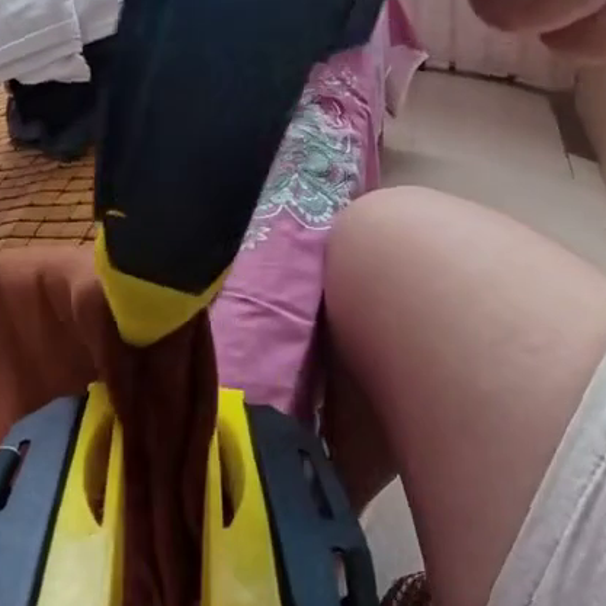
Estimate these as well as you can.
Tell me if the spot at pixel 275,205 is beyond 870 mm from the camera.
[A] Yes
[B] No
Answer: B
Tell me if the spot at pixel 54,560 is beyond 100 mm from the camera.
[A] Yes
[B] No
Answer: B
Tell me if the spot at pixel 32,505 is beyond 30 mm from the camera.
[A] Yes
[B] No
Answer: A
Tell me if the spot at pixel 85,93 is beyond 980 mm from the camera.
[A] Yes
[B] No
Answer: B
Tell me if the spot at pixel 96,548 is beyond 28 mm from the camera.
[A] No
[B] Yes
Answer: B
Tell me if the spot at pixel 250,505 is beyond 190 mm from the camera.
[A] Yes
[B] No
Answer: B
